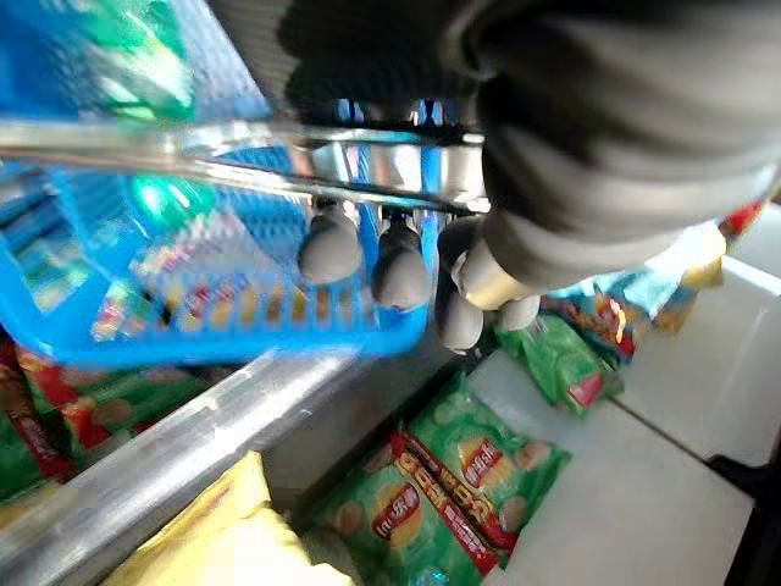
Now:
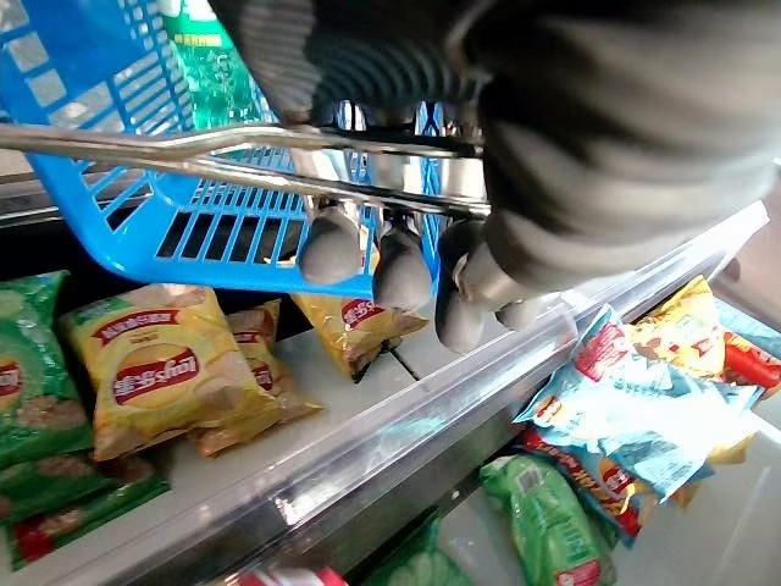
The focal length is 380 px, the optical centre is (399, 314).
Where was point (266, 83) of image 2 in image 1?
on the gripper
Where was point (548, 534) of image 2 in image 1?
[558, 363]
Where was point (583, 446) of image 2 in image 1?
[580, 292]
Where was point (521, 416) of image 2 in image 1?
hidden
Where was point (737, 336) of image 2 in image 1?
hidden
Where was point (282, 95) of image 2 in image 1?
on the gripper
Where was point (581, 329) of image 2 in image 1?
hidden
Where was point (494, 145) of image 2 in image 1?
on the gripper
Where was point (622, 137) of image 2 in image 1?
on the gripper
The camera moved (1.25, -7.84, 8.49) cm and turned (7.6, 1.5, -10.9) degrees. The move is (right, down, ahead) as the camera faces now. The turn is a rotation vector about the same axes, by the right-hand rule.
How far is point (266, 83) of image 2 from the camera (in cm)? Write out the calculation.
Same point in image 1: it moves with the camera, so can't triangulate
Depth ≈ 8.3 cm
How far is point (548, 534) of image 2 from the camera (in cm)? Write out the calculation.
Same point in image 1: (558, 363)
Lens distortion: small
Without the rotation = (558, 363) rotated by (-7.6, -1.5, 10.9) degrees = (534, 444)
Disparity in y = 444 − 534 = -90 px
Pixels from centre = 444 − 314 = 130 px
Depth = (focal length × move down − pixels from centre × move ahead) ÷ disparity = (380 × (-7.84) − 130 × 8.49) ÷ (-90) = (-2979.2 − 1103.7) ÷ (-90) = -4082.9 ÷ (-90) = 45.4 cm
